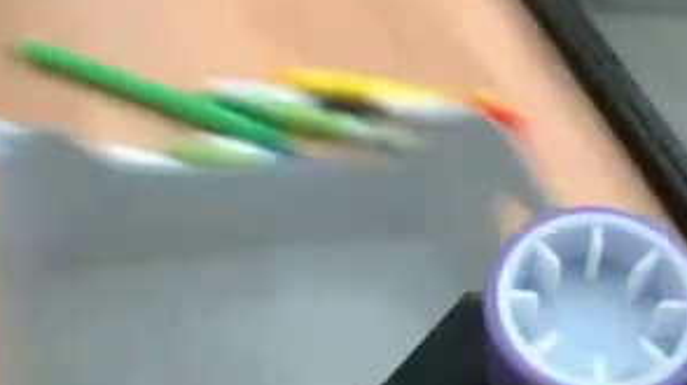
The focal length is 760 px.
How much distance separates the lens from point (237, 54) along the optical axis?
42.9 cm

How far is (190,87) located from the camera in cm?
40.3

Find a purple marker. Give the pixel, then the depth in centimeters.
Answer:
(599, 327), 6.3 centimeters

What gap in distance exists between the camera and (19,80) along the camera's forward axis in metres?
0.382

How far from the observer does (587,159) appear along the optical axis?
43.5 cm

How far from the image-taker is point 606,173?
16.91 inches

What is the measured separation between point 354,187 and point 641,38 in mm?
2139

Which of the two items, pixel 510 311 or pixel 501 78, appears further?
pixel 501 78

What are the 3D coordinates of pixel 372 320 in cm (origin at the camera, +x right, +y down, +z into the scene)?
(1.4, 5.5, 32.8)

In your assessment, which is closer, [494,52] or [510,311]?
[510,311]

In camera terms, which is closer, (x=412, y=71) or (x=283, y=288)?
(x=283, y=288)

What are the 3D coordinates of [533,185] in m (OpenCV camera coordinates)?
(0.078, -0.003, 0.302)

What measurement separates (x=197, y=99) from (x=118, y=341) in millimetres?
137

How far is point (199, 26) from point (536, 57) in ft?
0.708

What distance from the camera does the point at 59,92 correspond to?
1.257 ft

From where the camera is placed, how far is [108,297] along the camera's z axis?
1.018 feet

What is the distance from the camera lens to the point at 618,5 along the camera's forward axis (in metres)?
2.303

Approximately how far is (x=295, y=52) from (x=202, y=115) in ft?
0.268
